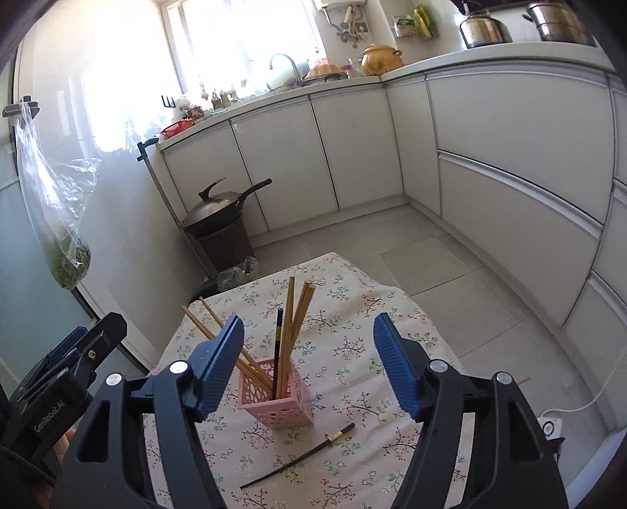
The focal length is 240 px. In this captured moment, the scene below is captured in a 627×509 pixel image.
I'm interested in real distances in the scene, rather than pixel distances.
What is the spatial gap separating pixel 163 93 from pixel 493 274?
2.002 metres

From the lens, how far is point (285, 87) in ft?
4.081

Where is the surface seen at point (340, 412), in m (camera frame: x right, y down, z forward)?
(0.046, 0.226, 0.302)

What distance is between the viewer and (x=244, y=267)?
104.6 cm

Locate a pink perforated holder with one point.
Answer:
(276,399)

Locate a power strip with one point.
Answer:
[549, 424]

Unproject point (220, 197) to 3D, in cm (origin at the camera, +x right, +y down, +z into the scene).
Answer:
(-39.5, -27.4, 100.2)

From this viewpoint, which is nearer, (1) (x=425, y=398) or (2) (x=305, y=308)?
(1) (x=425, y=398)

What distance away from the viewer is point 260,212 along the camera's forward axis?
1268 millimetres

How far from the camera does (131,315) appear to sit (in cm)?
59.9

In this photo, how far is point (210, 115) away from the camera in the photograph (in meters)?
1.369

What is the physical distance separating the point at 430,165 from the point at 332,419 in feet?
3.356

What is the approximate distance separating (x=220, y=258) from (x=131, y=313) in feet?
1.792

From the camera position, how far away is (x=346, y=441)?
0.262 meters

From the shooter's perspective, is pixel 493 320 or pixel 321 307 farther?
pixel 493 320

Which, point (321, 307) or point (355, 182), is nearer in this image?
point (321, 307)

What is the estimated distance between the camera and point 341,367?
0.371m

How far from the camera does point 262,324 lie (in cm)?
49.7

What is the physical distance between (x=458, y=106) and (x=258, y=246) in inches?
47.77
